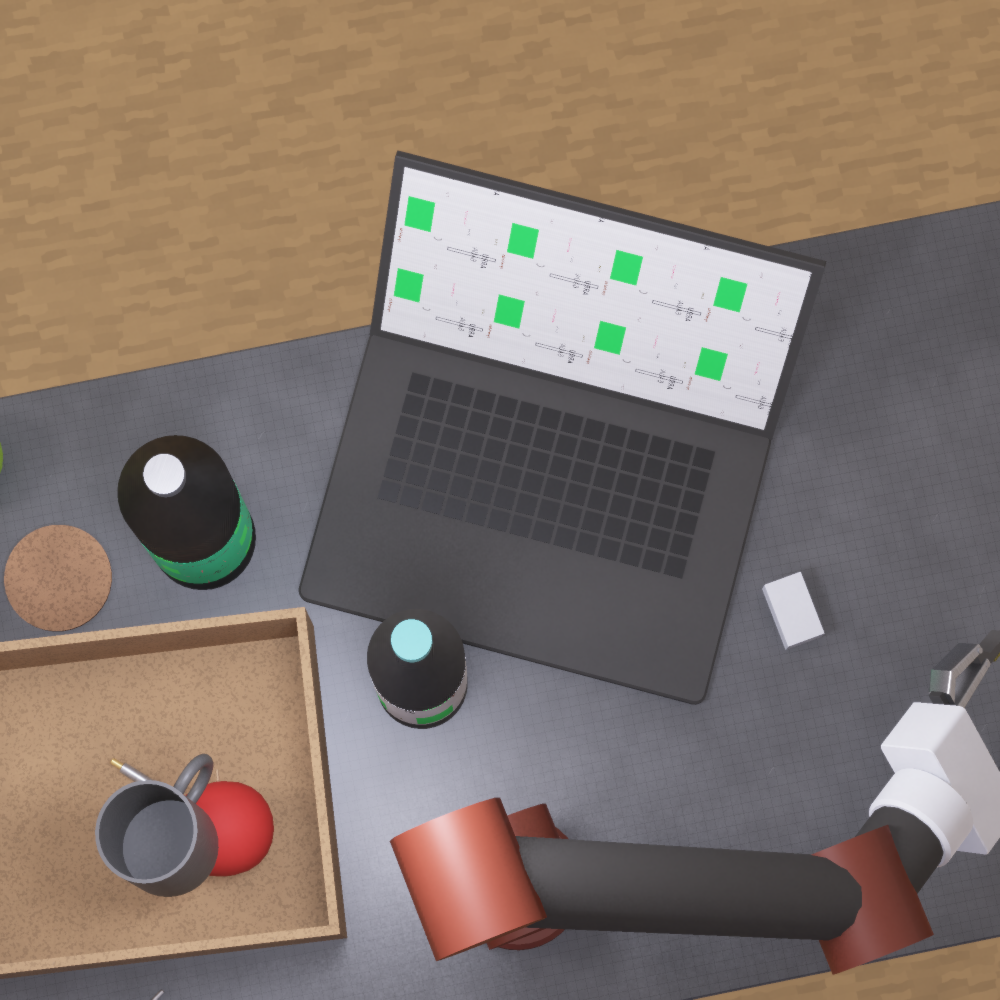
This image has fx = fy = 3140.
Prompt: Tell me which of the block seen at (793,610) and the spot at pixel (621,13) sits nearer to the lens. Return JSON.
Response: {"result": "block seen at (793,610)"}

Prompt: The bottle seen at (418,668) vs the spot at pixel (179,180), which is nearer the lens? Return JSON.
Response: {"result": "bottle seen at (418,668)"}

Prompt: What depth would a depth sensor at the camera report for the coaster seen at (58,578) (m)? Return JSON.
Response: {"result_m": 2.62}

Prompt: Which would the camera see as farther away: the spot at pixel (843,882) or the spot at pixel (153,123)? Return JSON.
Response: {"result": "spot at pixel (153,123)"}

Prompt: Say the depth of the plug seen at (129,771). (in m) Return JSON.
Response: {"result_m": 2.59}

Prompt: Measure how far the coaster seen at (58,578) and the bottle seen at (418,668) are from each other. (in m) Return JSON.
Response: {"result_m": 0.40}

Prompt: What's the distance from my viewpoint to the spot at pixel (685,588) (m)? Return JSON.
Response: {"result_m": 2.61}

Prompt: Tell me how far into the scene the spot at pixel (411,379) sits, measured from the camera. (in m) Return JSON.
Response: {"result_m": 2.64}

